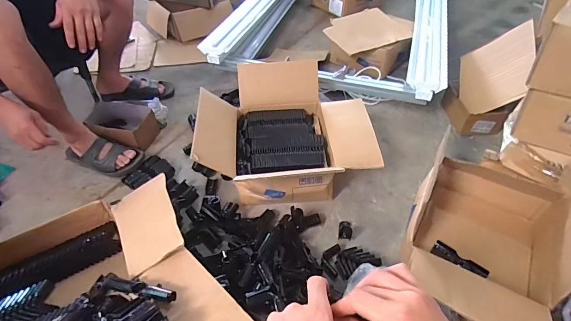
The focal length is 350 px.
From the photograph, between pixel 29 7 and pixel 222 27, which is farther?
pixel 222 27

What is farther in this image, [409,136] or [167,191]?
[409,136]

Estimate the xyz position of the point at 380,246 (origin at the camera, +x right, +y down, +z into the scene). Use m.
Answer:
(0.252, 0.229, 0.913)

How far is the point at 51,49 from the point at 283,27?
0.998 meters

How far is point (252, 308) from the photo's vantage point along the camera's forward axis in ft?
2.230

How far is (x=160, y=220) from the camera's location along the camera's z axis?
0.770 meters

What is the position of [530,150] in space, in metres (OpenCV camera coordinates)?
(0.578, -0.025, 0.815)

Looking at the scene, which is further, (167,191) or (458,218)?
(458,218)

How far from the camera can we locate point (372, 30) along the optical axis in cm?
146.1

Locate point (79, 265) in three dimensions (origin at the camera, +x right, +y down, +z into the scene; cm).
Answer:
(-50.7, 25.8, 85.0)

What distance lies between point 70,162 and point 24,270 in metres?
0.428

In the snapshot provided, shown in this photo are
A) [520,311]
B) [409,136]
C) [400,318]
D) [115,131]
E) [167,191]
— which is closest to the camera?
[400,318]

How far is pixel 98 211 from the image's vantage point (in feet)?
2.873

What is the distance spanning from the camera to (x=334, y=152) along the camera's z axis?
3.210 feet

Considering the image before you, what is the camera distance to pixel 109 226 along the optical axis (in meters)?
0.904

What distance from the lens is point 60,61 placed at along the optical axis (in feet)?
3.804

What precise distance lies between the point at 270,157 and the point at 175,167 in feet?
1.081

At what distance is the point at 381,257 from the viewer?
892mm

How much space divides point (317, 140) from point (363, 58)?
53.7 cm

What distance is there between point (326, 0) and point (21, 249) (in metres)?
1.718

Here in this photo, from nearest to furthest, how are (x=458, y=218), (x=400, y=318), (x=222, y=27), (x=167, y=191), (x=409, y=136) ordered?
1. (x=400, y=318)
2. (x=167, y=191)
3. (x=458, y=218)
4. (x=409, y=136)
5. (x=222, y=27)

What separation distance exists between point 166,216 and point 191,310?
22.0 cm

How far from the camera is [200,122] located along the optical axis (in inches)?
37.14
